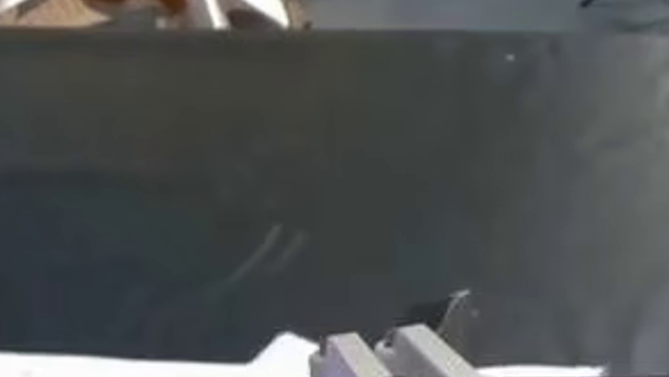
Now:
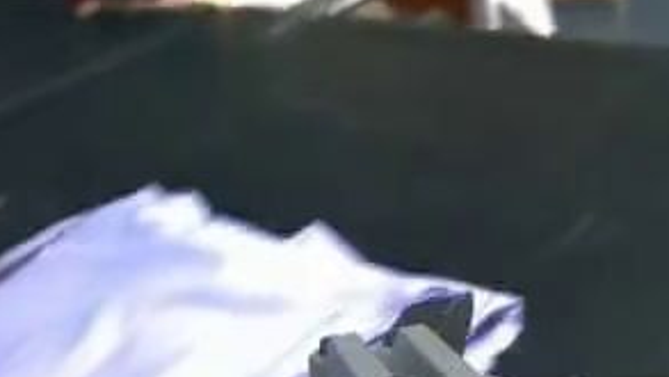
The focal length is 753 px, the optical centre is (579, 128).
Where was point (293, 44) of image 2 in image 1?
out of view
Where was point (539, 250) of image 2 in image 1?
[220, 280]
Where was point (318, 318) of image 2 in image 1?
out of view
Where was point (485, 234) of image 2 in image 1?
[157, 272]
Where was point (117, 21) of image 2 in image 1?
out of view
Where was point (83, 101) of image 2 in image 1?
out of view
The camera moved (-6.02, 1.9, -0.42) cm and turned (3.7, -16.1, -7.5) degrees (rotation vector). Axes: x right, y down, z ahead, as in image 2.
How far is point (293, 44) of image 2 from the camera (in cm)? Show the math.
Match in image 1: out of view, so can't triangulate
Depth by eye ≈ 74.2 cm
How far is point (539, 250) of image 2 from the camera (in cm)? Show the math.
Match in image 1: (220, 280)
Lens distortion: small
Corrected for the turn = (220, 280) rotated by (-3.7, 16.1, 7.5) degrees = (433, 284)
Disparity in x = 433 − 539 = -106 px
Pixels from centre = 433 − 579 = -146 px
Depth = (focal length × move right − pixels from centre × move ahead) / disparity = (753 × (-6.02) − (-146) × (-0.42)) / (-106) = (-4533.06 − 61.32) / (-106) = -4594.38 / (-106) = 43.3 cm
